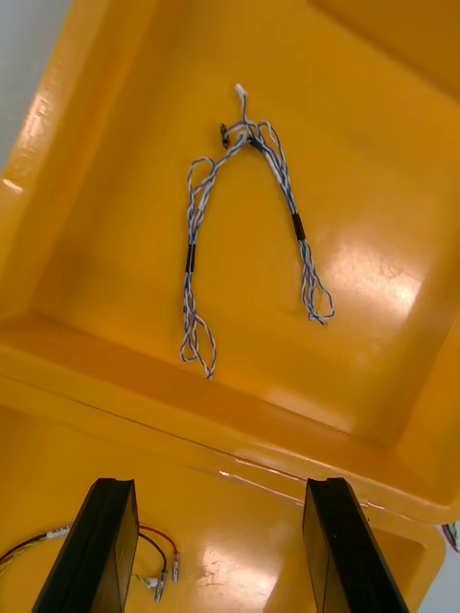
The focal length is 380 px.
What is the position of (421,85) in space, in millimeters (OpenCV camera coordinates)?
(145, -161, 272)

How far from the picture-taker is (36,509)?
0.880 ft

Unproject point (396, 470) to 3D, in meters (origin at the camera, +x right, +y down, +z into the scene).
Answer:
(0.126, 0.119, 0.271)

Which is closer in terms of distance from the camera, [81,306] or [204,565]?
[81,306]

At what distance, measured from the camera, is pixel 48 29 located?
0.23 meters

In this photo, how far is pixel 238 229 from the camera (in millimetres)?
265

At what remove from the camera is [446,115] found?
0.914ft

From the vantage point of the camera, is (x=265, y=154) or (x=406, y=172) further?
(x=406, y=172)

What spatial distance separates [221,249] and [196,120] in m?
0.09

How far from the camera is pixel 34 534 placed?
27.1cm

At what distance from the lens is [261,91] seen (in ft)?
0.84

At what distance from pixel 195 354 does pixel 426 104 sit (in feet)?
0.82

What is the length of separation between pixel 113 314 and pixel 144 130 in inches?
4.88

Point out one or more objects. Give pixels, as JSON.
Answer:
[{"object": "blue-and-white cable", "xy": [285, 179]}]

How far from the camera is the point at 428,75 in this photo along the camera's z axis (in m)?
0.27

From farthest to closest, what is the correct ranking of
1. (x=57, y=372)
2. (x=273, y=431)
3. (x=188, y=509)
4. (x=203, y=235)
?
(x=188, y=509) > (x=203, y=235) > (x=273, y=431) > (x=57, y=372)

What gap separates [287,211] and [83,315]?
15.9 cm

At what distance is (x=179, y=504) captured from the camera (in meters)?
0.29
